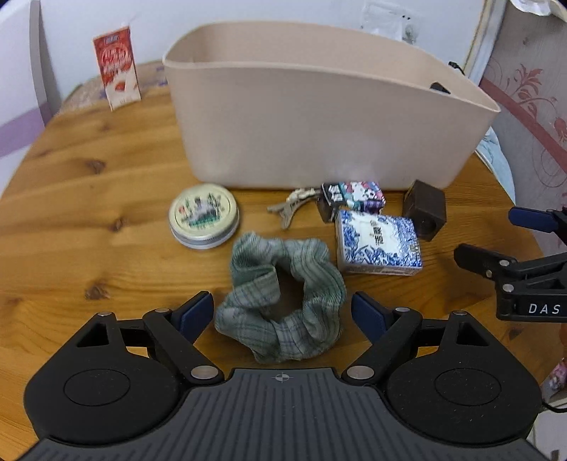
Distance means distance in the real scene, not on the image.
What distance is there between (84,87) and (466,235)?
746 mm

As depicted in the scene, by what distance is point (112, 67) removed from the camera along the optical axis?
0.273 m

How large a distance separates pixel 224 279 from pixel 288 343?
0.229 feet

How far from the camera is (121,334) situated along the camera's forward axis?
80mm

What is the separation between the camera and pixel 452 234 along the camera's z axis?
0.735 feet

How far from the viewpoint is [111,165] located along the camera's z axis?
0.245m

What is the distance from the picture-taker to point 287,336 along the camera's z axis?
13.6 centimetres

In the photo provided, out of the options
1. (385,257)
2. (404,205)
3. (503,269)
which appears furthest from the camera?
(404,205)

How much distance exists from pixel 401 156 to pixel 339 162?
0.054 meters

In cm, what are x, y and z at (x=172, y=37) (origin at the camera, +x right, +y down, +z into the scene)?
(-25.2, -44.4, 44.1)

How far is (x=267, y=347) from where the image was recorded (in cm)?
13.3

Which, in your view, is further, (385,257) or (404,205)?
(404,205)

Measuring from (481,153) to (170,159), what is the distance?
0.438 m

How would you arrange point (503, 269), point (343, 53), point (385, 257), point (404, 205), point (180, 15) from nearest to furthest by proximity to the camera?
point (503, 269)
point (385, 257)
point (404, 205)
point (343, 53)
point (180, 15)

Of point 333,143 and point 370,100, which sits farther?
point 333,143

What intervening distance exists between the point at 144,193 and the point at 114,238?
2.10 inches

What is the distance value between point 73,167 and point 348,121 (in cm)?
31.1

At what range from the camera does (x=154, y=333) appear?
7.7 centimetres

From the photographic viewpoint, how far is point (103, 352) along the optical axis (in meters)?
0.059

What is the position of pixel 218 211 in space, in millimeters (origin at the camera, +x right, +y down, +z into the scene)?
(-48, -15, 190)

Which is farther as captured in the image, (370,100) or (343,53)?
(343,53)

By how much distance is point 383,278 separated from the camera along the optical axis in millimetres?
192

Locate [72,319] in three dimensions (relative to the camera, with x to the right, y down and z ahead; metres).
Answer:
(-0.162, 0.067, 0.146)
